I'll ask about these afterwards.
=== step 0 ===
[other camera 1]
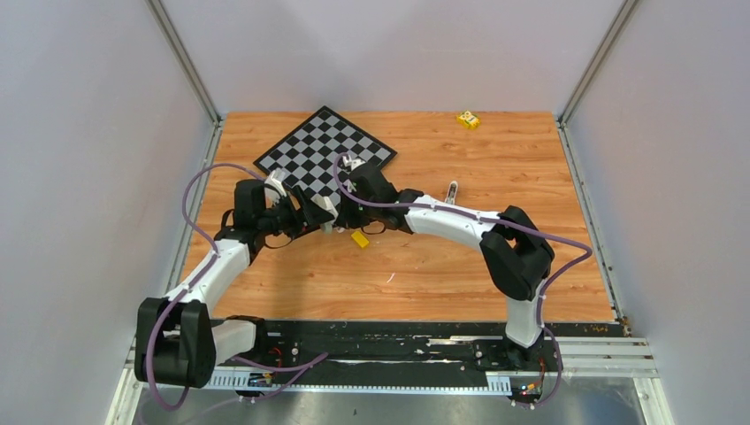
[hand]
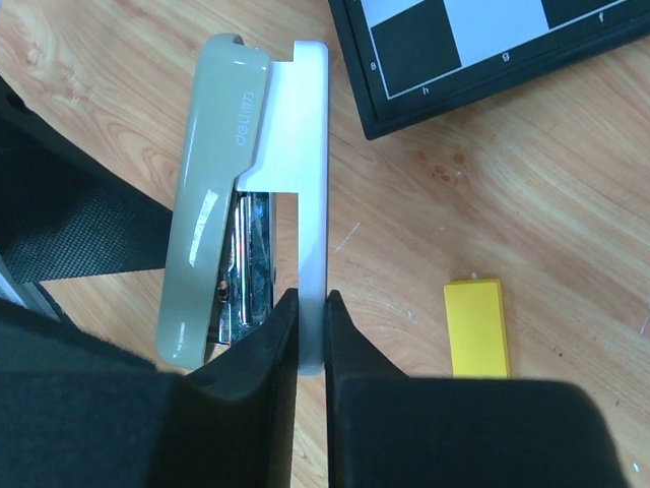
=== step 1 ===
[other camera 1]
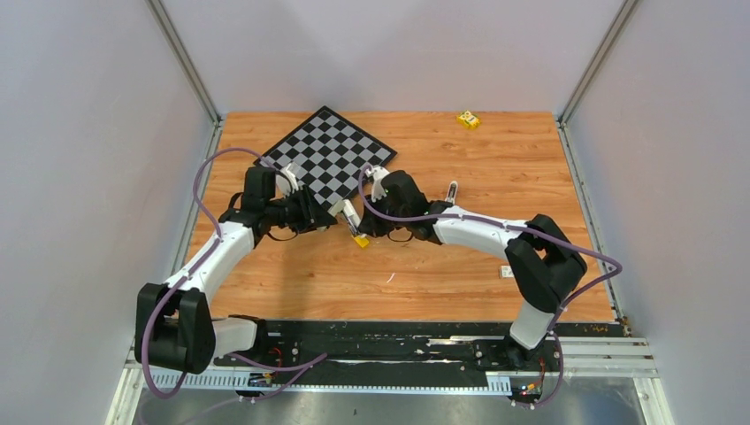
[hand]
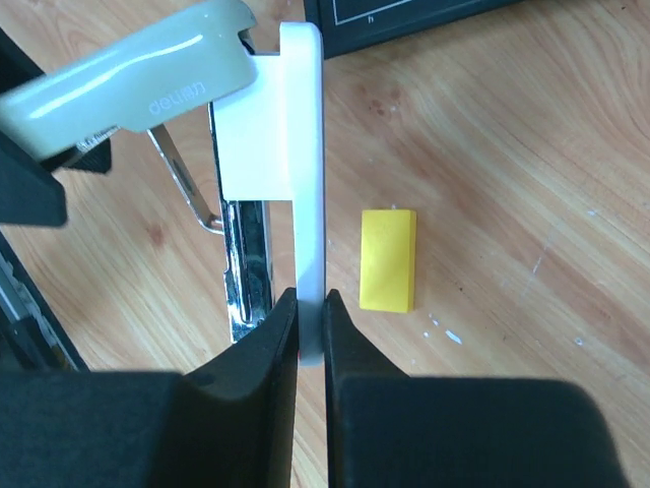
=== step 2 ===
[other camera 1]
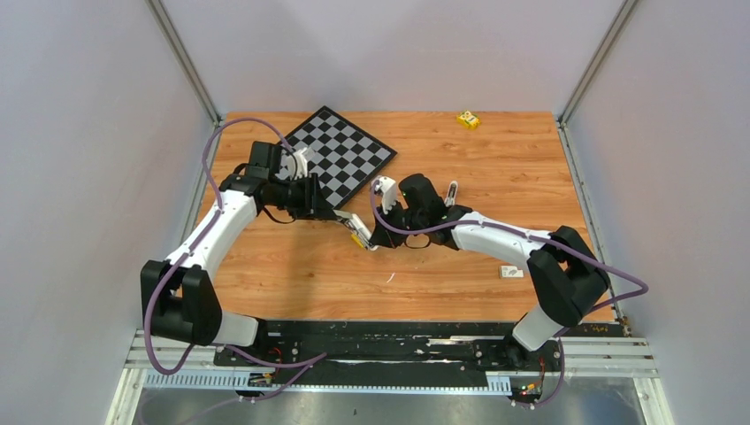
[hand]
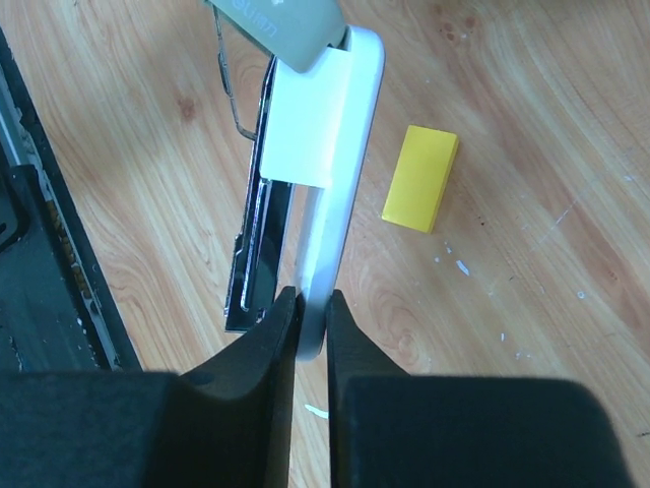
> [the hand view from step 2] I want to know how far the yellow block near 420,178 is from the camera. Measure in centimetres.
21.6 cm
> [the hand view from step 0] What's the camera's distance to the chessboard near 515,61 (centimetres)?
17.9 cm
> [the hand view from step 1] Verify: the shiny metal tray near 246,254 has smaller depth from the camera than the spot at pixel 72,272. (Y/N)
Y
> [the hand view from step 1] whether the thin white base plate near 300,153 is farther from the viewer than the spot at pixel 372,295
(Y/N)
N
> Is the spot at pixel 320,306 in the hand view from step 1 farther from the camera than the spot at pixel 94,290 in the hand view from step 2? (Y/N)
N
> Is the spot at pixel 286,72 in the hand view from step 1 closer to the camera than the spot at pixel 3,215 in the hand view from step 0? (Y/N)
Y
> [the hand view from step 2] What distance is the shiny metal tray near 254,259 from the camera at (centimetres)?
13.4 cm
